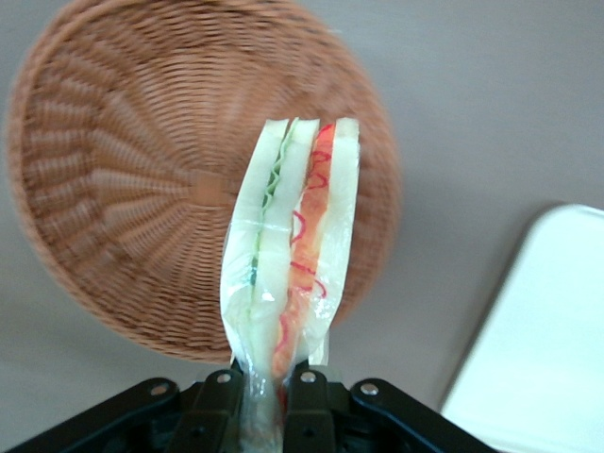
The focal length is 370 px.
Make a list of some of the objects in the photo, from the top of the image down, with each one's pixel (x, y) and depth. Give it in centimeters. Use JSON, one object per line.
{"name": "brown wicker basket", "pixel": [134, 126], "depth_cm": 29.7}
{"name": "white tray", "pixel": [531, 380], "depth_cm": 36.6}

